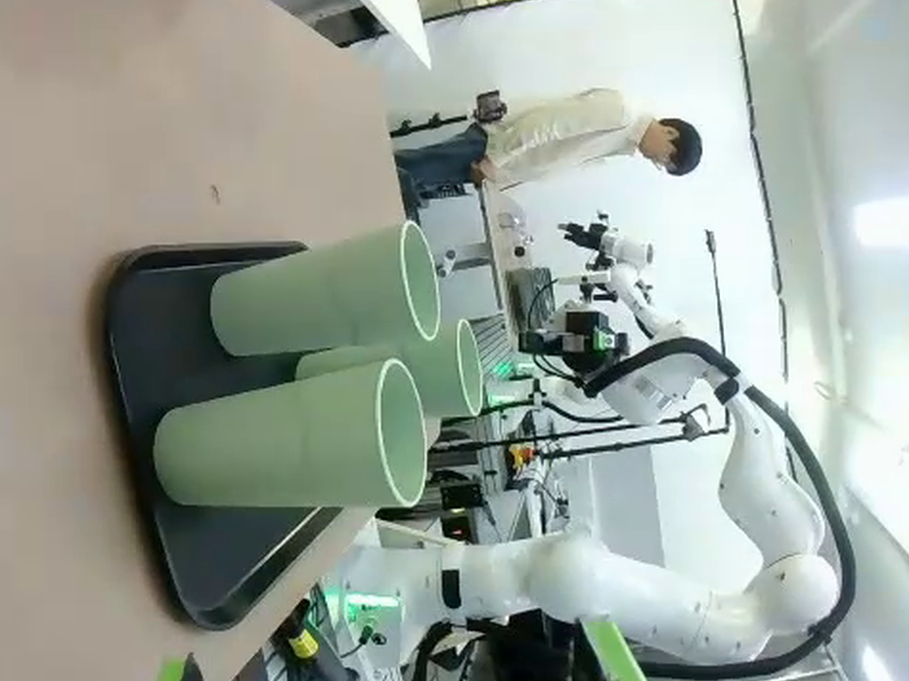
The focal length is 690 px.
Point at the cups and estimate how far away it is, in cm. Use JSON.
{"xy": [297, 435], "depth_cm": 37.4}
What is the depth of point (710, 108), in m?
3.019
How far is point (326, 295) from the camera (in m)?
0.449
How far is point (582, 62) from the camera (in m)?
3.010
